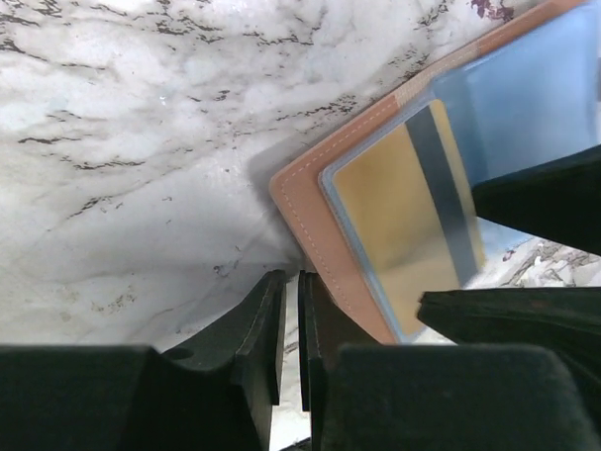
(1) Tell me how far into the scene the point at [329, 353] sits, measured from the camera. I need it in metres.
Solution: 0.07
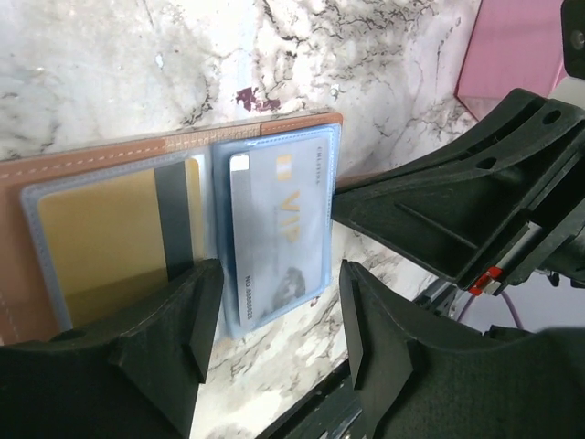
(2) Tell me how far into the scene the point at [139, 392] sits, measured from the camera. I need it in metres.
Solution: 0.07
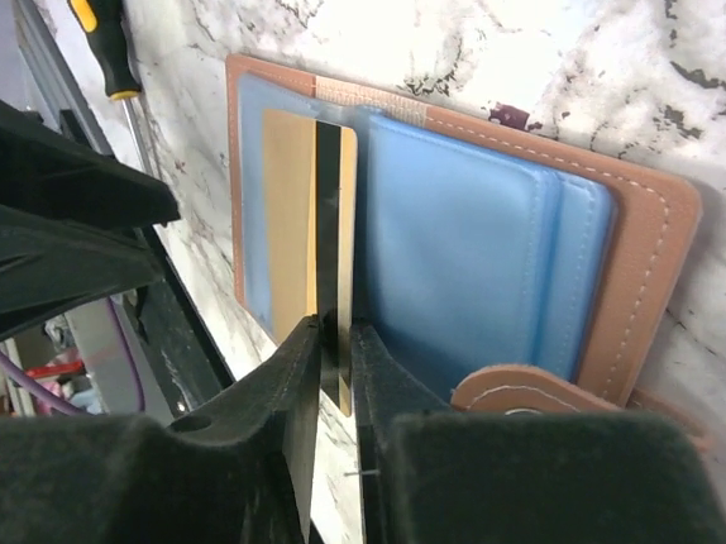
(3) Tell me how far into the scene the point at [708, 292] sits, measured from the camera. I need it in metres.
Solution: 0.08
